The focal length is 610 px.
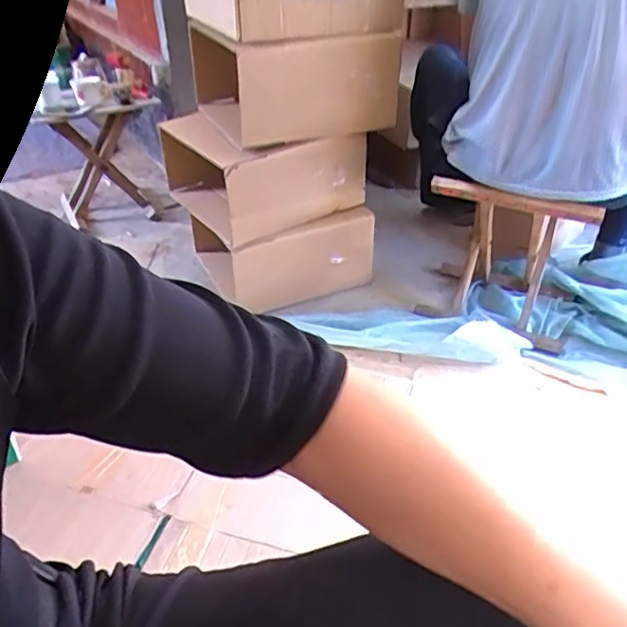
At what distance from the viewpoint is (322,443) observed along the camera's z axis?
32.3 centimetres

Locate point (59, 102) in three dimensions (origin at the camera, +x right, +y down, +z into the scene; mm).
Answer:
(-727, -603, 1734)

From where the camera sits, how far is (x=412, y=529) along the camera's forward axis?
303 millimetres

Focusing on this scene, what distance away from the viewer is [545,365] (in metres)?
1.269

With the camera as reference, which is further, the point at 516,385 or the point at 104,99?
the point at 104,99

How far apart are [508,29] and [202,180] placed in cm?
73.6

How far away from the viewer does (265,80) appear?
1176 millimetres

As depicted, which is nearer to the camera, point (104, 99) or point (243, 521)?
point (243, 521)

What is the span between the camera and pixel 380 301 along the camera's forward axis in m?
1.517

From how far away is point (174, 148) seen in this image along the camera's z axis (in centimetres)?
145.6

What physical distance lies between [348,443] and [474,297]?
1.300 meters

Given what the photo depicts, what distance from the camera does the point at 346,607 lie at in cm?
36.1

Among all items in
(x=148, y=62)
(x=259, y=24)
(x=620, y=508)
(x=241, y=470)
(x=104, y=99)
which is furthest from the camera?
(x=148, y=62)

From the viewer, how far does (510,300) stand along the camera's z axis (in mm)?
1417

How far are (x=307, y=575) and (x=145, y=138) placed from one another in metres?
2.434

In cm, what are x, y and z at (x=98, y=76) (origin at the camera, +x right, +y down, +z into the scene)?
(-60.9, -67.1, 171.4)

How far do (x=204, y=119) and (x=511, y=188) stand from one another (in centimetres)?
71.7

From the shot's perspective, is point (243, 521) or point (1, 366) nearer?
point (1, 366)

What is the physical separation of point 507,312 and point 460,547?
1192mm

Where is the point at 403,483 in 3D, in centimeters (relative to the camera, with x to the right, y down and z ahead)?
(4.4, 8.4, 29.8)

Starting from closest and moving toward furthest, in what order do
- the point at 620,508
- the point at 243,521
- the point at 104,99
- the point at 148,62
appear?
the point at 243,521 < the point at 620,508 < the point at 104,99 < the point at 148,62

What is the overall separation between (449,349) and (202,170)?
2.280 ft

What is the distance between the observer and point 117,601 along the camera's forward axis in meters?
0.431
